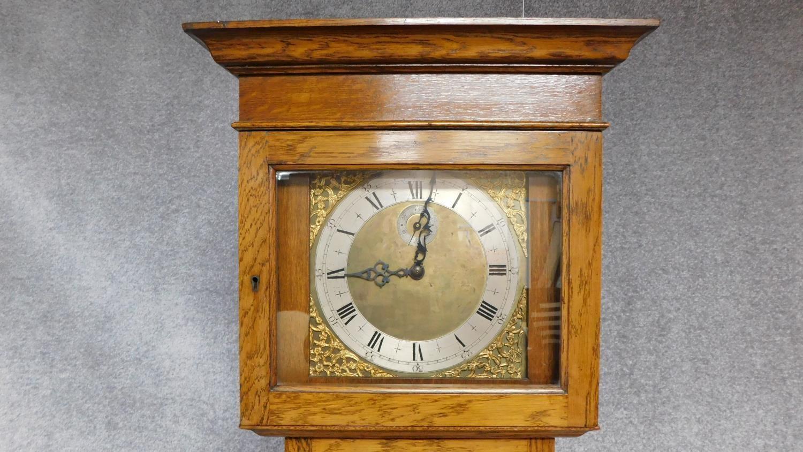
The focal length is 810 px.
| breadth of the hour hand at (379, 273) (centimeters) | 3 |
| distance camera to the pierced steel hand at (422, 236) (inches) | 39 |
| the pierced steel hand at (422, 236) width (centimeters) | 2 |
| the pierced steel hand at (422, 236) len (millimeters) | 131 |
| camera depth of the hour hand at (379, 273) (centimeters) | 99 |
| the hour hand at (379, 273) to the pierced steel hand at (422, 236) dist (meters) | 0.07 |
